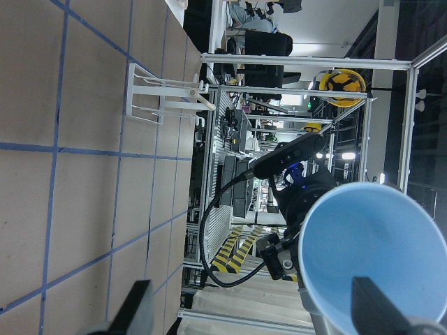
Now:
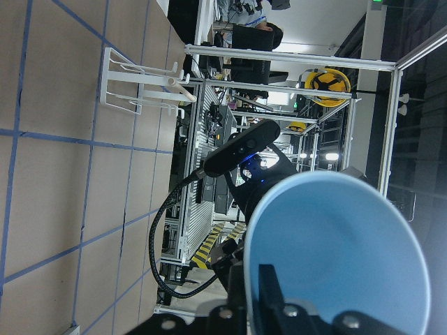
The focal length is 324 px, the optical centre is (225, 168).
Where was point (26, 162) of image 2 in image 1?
[64, 176]
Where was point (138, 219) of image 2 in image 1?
[162, 225]
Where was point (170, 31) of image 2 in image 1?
[186, 42]
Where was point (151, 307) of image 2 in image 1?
[175, 311]
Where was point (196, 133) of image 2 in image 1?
[213, 139]
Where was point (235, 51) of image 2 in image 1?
[248, 57]
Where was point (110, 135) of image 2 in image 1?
[136, 146]
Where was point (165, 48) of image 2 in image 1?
[182, 59]
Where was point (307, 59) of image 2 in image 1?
[321, 62]
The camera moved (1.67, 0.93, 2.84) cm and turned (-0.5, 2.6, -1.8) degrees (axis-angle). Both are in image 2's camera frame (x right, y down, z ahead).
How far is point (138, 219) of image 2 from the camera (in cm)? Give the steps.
Same point in image 1: (162, 225)
Lens distortion: small
Without the rotation = (162, 225) rotated by (0.5, -2.6, 1.8) degrees = (145, 220)
Disparity in x = 145 - 138 = 7 px, too small to triangulate
Depth by eye: about 111.7 cm
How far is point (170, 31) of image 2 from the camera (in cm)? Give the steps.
Same point in image 1: (186, 42)
Lens distortion: small
Without the rotation = (186, 42) rotated by (0.5, -2.6, 1.8) degrees = (175, 37)
Disparity in y = 37 - 31 = 6 px, too small to triangulate
Depth by eye: about 120.3 cm
